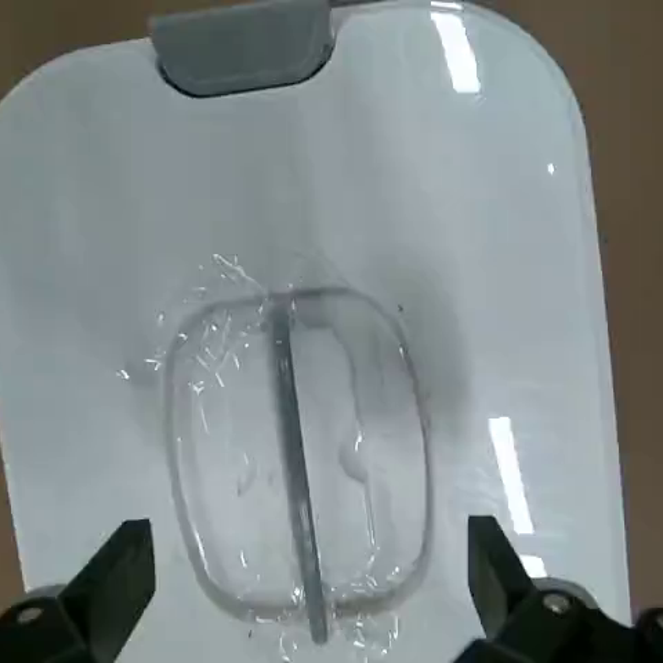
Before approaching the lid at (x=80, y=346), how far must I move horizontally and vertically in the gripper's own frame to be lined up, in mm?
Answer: left: 89 mm, then up: 45 mm
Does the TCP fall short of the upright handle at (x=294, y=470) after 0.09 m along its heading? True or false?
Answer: false
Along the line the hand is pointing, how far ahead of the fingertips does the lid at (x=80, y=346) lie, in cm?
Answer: 4.6 cm
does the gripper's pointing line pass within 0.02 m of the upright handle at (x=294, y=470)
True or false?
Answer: true
